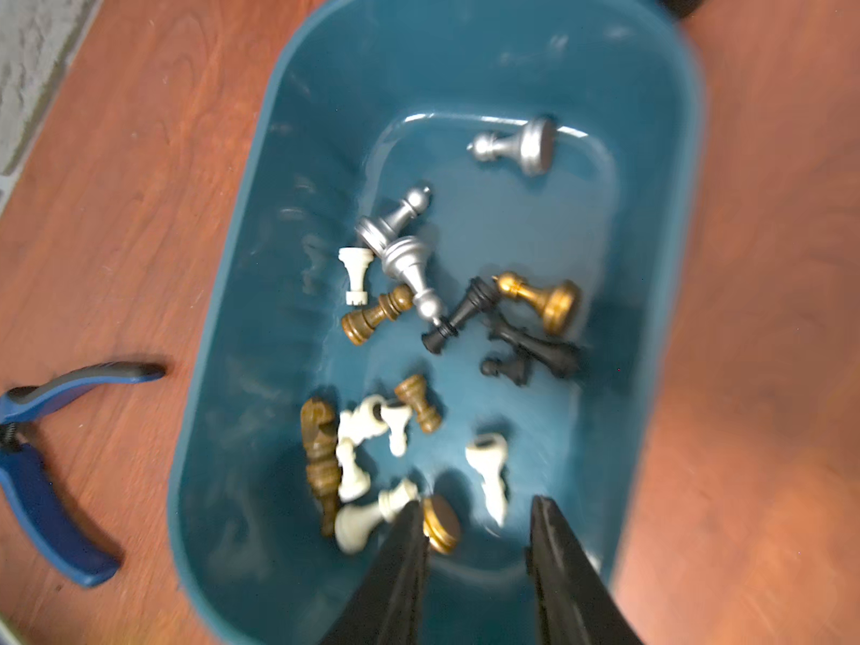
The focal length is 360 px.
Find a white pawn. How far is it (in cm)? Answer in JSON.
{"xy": [358, 520], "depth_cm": 17.9}
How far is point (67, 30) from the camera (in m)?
0.27
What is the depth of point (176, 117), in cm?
23.8
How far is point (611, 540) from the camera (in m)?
0.12
